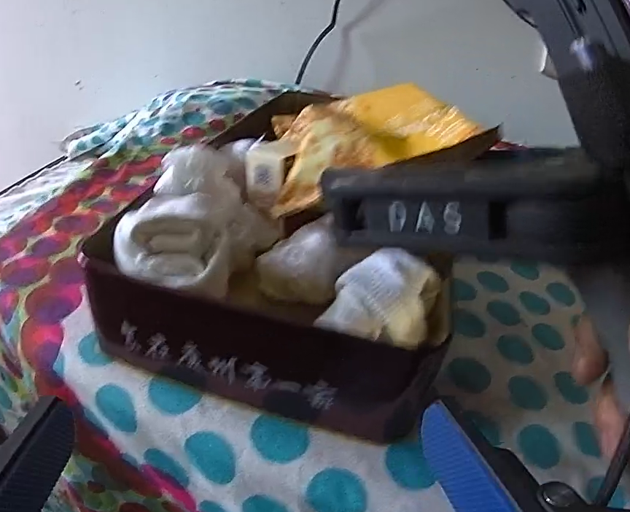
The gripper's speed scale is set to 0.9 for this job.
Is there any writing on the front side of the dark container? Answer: Yes, there is.
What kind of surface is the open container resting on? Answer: It rests on a colourful fabric with a pattern of dots.
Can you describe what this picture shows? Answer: A dark open box holding rolled white bundles and yellow packaging sits on spotted fabric, with black gripper parts in the foreground.
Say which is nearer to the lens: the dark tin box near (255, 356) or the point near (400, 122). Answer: The dark tin box.
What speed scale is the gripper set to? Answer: 0.9
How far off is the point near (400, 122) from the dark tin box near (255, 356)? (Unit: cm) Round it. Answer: 15 centimetres.
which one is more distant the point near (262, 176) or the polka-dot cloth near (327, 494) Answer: The point near (262, 176).
